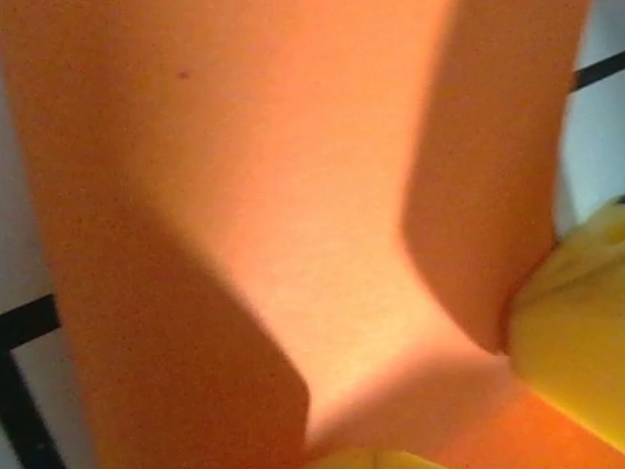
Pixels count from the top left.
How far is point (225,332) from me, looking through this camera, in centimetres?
around 8.2 cm
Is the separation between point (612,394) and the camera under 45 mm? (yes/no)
no
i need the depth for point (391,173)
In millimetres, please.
around 98 mm
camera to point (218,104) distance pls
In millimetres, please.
around 80 mm
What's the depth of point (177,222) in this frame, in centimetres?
around 7.8 cm
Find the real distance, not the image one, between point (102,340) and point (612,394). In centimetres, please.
around 8.1 cm
